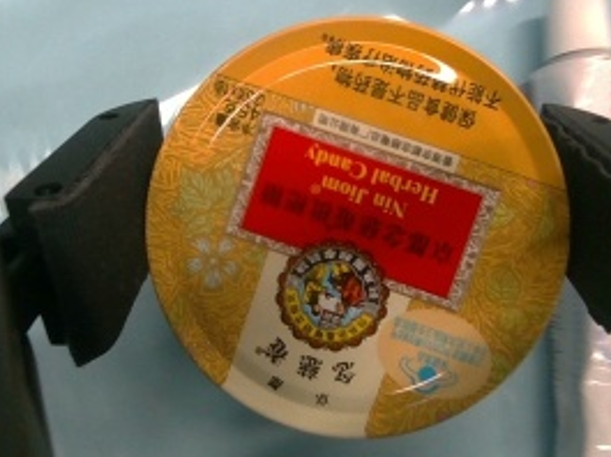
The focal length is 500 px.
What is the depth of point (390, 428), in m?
0.075
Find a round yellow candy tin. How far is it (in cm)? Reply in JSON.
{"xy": [358, 204], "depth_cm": 7.4}
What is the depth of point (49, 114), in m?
0.114
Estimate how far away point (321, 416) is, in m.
0.075
